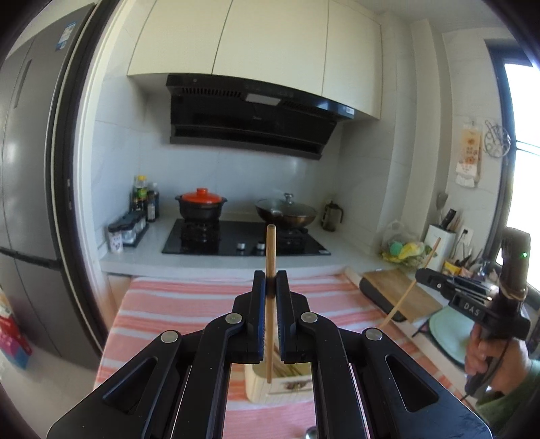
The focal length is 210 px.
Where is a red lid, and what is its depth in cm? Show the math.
Location: (203, 197)
Endpoints: (181, 195), (219, 195)
Apparent size = 219 - 181 = 38 px
Actual size ≈ 17.7 cm
Distance from the camera = focal length · actual size / apparent size = 210 · 17.7 / 38 = 97.8 cm
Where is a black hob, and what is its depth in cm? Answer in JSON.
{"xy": [222, 238], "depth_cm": 95.3}
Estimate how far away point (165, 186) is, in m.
1.102
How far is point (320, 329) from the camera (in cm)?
7.1
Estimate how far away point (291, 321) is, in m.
0.080
